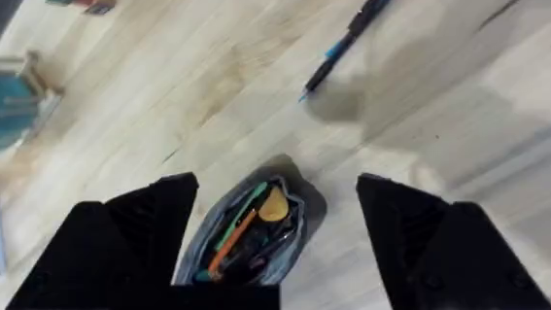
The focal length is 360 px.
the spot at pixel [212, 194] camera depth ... 47.2cm.
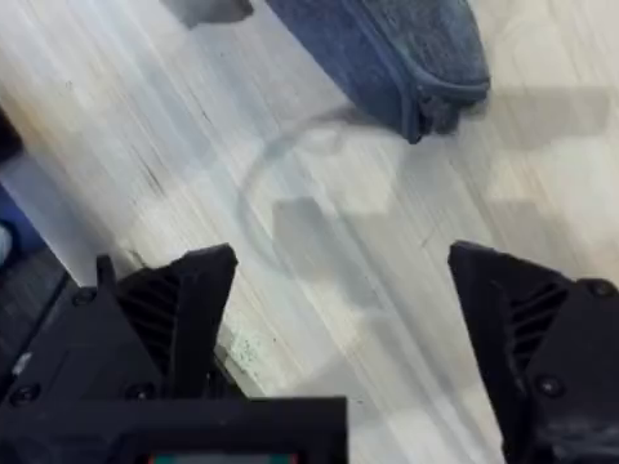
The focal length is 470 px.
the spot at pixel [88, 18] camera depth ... 32.9cm.
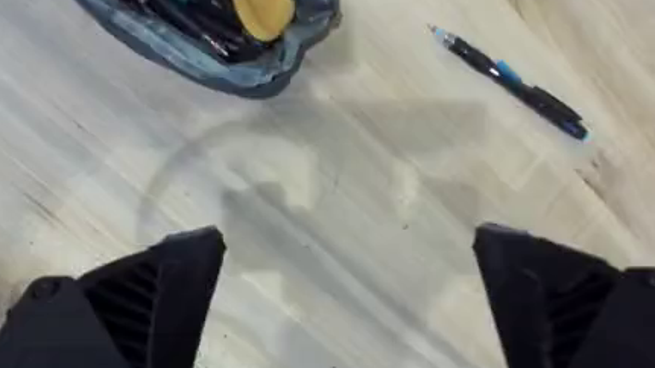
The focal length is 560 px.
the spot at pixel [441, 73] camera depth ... 40.8cm.
